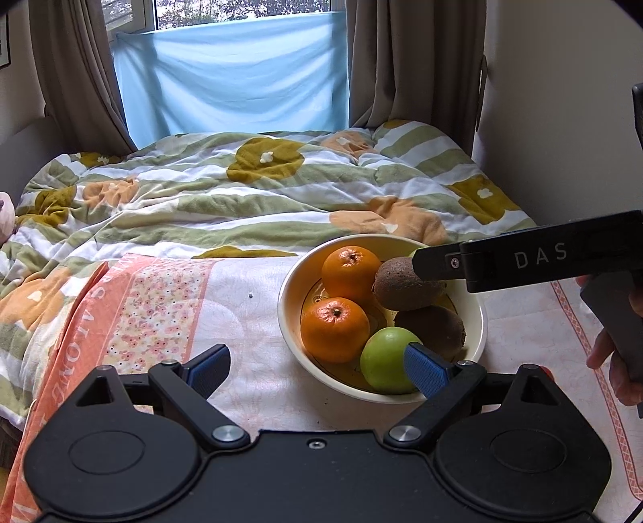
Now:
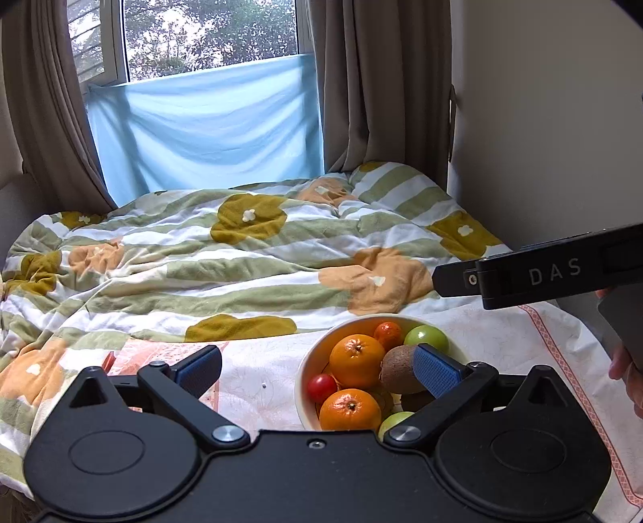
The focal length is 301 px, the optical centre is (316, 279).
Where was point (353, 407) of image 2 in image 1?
[337, 313]
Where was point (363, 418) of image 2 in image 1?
[348, 326]
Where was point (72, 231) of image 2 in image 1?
[90, 170]
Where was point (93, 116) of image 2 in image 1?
[119, 62]
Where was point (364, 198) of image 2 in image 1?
[385, 153]
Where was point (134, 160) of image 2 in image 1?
[158, 105]
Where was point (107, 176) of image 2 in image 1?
[129, 120]
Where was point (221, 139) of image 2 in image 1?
[247, 88]
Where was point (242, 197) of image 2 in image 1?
[262, 140]
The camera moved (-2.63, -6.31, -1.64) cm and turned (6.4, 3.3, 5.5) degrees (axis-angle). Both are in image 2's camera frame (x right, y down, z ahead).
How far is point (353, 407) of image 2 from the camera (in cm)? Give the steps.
Match in image 1: (337, 313)
Lens distortion: too large to triangulate
Estimated depth ~ 25.5 cm
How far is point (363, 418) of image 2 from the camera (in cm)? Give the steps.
Match in image 1: (348, 326)
Lens distortion: too large to triangulate
Estimated depth ~ 24.9 cm
